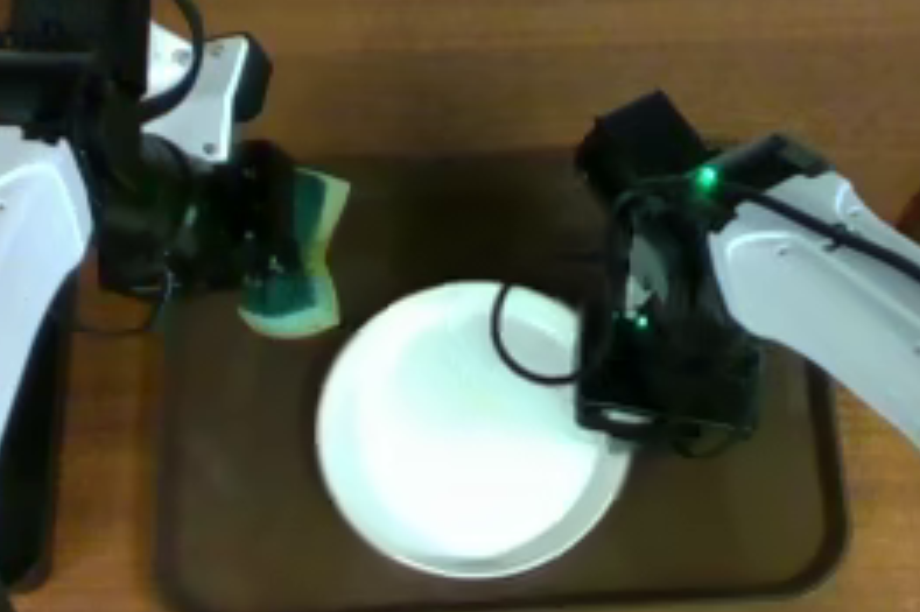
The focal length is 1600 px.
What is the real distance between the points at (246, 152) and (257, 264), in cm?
5.7
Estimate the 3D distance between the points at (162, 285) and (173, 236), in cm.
5.2
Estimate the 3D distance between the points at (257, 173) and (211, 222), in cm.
3.4
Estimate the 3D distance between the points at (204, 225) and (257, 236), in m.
0.026
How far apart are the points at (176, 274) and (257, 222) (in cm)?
5.0
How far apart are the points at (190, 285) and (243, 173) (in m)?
0.061
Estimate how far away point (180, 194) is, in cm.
73.3
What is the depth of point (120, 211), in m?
0.702
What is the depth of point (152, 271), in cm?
78.7
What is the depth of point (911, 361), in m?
0.571
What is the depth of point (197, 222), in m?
0.749
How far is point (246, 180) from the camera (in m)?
0.774
